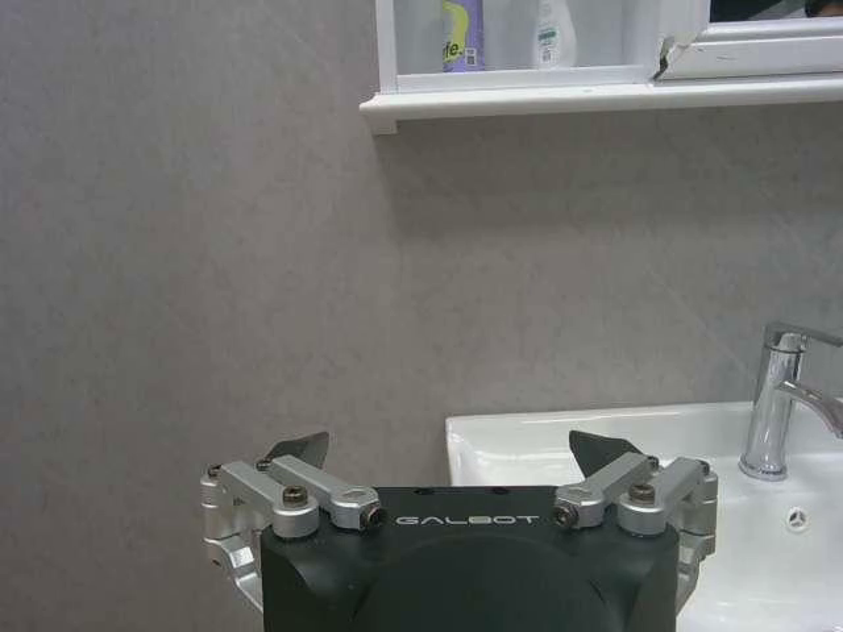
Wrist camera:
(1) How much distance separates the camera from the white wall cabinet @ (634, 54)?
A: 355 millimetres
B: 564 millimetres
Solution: B
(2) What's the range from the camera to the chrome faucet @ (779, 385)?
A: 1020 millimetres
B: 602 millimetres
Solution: B
